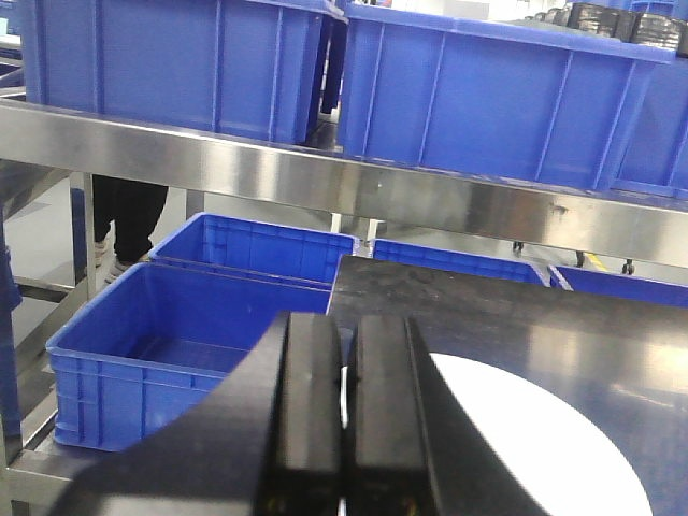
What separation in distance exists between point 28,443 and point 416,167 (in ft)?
2.353

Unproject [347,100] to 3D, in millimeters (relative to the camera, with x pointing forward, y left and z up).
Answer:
(612, -17, 151)

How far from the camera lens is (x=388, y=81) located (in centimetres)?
59.6

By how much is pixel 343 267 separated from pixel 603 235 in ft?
0.887

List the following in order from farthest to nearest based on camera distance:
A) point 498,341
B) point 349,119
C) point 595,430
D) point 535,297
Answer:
point 349,119, point 535,297, point 498,341, point 595,430

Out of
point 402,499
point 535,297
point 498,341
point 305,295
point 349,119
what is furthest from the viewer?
point 305,295

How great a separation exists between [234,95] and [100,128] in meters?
0.147

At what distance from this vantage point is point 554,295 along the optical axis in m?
0.573

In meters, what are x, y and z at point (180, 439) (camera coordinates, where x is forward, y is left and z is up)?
(0.071, 0.020, -0.027)

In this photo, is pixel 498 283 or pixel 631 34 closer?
pixel 498 283

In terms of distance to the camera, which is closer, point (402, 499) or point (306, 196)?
point (402, 499)

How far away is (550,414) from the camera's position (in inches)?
13.36

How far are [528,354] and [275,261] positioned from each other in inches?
38.68

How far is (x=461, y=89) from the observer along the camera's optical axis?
1.933 ft

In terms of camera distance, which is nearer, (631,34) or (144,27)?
(144,27)

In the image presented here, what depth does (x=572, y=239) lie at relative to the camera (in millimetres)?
560

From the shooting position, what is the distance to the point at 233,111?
1.987 ft

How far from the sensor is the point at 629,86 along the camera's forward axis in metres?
0.569

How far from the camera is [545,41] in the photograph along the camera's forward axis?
55.5 centimetres

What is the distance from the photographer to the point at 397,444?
0.255 ft

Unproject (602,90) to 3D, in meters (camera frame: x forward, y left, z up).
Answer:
(0.574, -0.286, 0.151)

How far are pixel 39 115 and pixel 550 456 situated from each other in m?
0.575
